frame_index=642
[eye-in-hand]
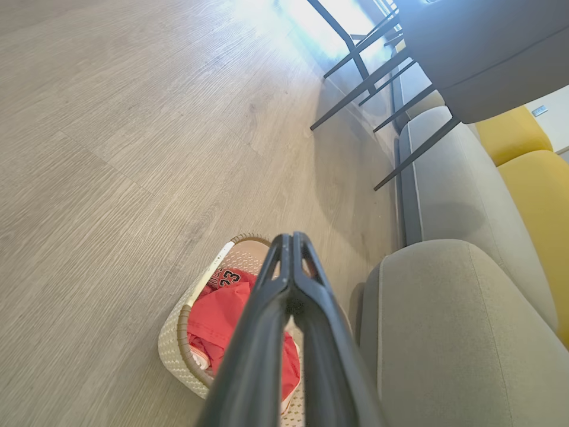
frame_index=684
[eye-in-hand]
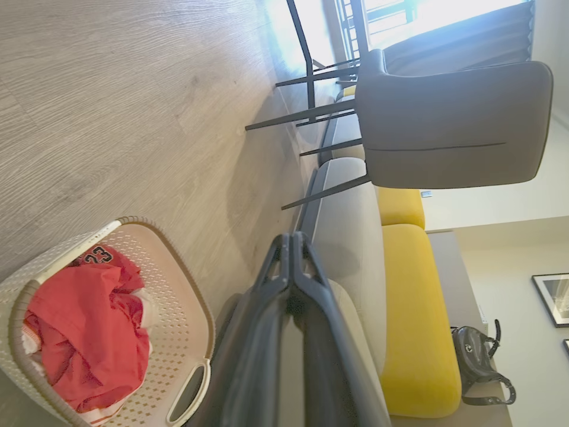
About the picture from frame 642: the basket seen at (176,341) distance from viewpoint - 35 cm
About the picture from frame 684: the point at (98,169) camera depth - 53 cm
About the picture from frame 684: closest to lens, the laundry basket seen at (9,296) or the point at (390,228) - The laundry basket seen at (9,296)
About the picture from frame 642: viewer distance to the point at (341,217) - 94 cm
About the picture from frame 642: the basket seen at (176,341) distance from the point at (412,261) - 55 cm
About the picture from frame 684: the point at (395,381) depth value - 140 cm
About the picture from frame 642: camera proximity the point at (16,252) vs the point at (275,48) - The point at (16,252)
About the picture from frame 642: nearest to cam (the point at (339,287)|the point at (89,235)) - The point at (89,235)
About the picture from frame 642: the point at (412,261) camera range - 69 cm
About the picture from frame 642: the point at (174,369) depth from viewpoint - 39 cm
